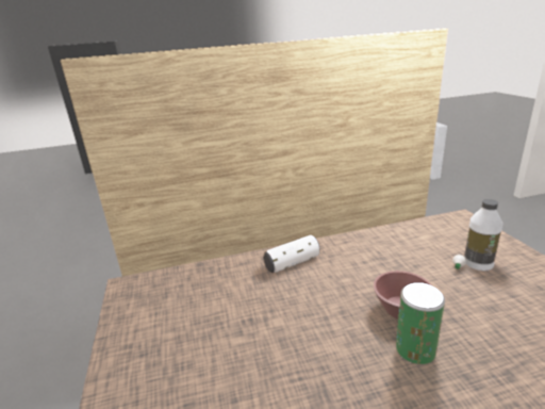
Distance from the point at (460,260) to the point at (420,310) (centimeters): 33.6
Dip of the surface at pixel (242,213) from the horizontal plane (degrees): 90
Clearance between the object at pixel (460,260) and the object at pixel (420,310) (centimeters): 23.9
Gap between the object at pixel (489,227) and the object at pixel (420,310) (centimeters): 27.6
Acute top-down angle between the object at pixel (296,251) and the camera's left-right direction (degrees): 29
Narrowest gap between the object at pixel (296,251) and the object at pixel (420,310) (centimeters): 29.0
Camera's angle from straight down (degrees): 65
